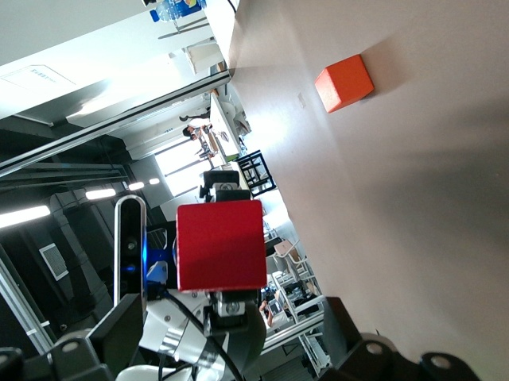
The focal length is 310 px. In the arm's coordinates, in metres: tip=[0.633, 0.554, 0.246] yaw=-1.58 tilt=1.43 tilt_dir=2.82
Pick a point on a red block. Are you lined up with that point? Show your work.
Red block: at (343, 82)
Spot straight below the gripper: right of the picture
Gap right in the picture: about -0.163 m
Gap up in the picture: about -0.165 m
Picture right, in the arm's axes = (cos(yaw), sin(yaw)) = (cos(-1.58), sin(-1.58)) = (-0.009, -1.000)
Picture up, in the arm's axes = (-sin(yaw), cos(yaw)) = (1.000, -0.009)
Move = gap right * picture right + gap up * picture up = -0.163 * (-0.009, -1.000) + (-0.165) * (1.000, -0.009) = (-0.164, 0.164) m
Target = tip + move = (0.633, 0.554) + (-0.164, 0.164) = (0.469, 0.718) m
Distance to move = sqrt((-0.164)^2 + 0.164^2) = 0.232 m
Lined up (within 0.02 m)? 0.232 >= 0.02, so no
